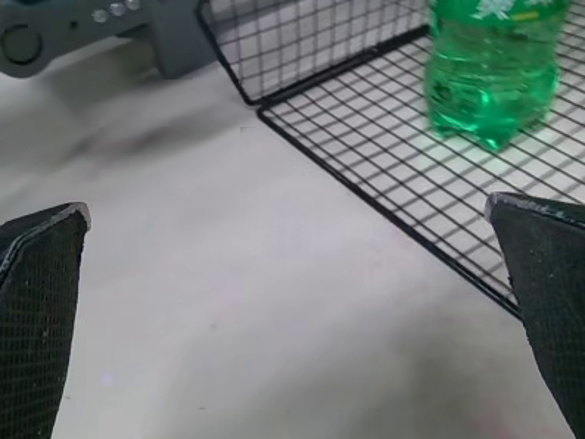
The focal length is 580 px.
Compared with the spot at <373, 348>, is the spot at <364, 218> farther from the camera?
yep
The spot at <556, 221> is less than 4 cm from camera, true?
nope
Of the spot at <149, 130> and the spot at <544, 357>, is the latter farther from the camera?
nope
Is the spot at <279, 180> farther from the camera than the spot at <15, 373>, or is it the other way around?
Checking the spot at <279, 180> against the spot at <15, 373>, the farther from the camera turns out to be the spot at <279, 180>.
